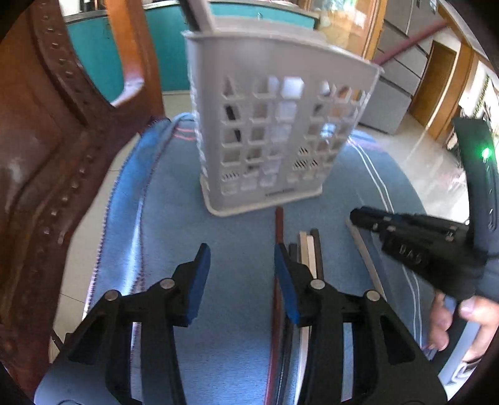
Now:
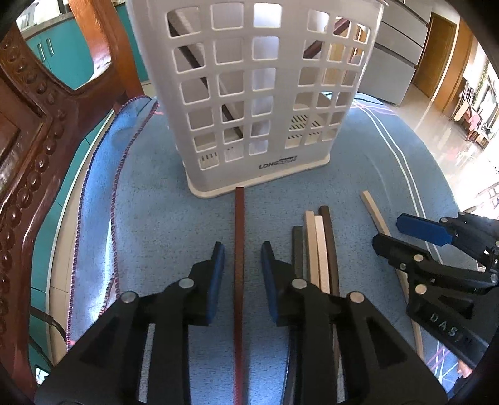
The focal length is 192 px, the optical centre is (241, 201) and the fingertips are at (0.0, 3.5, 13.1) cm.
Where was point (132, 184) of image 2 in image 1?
[159, 198]
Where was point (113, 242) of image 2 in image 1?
[140, 247]
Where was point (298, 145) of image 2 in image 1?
[298, 180]
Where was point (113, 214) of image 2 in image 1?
[141, 222]
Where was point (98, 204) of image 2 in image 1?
[123, 213]
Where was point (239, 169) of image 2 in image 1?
[250, 195]
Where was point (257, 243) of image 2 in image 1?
[260, 255]
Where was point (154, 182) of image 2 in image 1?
[177, 199]
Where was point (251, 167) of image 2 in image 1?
[259, 194]
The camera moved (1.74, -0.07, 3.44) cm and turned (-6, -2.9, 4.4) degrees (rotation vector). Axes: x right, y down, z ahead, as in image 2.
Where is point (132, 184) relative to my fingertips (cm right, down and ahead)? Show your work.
In image 1: (159, 198)
Lens distortion: too large to triangulate
Estimated depth ≈ 14.1 cm
Right of the camera ≈ -9.1 cm
Down from the camera ≈ -1.5 cm
From the fingertips = (right, down, depth) - fingertips = (-9.1, -1.5, 14.1) - (0.0, 3.5, 13.1) = (-9.1, -5.0, 1.0) cm
Would the fingertips close on that exact spot? no
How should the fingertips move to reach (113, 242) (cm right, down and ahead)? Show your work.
In image 1: (140, 247)
Lens distortion: too large to triangulate
Estimated depth ≈ 11.7 cm
Right of the camera ≈ -9.6 cm
Down from the camera ≈ 3.1 cm
From the fingertips = (right, down, depth) - fingertips = (-9.6, 3.1, 11.7) - (0.0, 3.5, 13.1) = (-9.6, -0.4, -1.4) cm
Would the fingertips close on that exact spot? no
